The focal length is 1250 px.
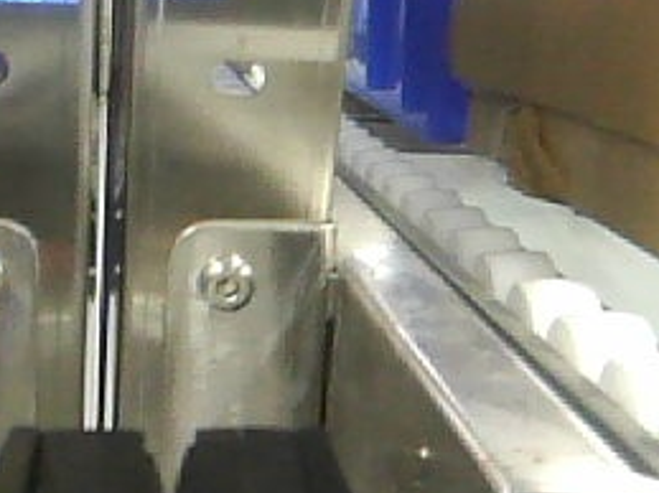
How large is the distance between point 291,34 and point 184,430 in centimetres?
9.5

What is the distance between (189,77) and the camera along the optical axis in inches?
10.90

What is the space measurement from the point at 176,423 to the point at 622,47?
233mm

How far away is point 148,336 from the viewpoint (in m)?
0.292

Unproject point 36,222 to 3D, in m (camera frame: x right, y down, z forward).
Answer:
(-0.064, -0.005, 0.274)

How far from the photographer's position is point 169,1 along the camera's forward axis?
0.885 feet

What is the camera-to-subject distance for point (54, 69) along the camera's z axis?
0.265 meters

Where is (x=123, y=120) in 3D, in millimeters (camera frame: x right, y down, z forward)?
(-46, -28, 278)

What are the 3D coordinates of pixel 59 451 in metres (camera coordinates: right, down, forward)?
(-0.022, 0.017, 0.101)

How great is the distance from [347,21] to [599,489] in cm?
14.7

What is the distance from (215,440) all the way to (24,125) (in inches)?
7.12

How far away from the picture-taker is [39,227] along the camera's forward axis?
27.4 centimetres

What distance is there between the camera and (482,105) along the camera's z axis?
620mm

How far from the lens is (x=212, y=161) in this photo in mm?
285

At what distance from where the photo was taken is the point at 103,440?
105mm

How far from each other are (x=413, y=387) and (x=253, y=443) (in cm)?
11.8

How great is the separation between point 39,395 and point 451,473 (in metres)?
0.132

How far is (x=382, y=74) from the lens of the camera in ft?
2.475
